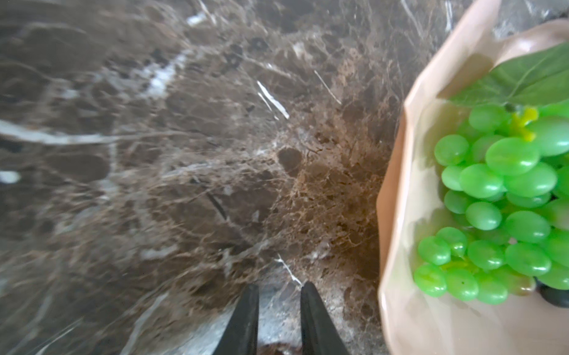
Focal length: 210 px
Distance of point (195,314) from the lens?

~3.9 in.

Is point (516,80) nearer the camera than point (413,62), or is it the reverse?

Point (516,80).

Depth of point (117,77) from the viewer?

~3.7 in.

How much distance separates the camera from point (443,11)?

~8.0 in.

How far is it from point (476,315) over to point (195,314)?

~8.0 in.

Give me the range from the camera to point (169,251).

~3.8 in.

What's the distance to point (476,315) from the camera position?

~6.3 in.

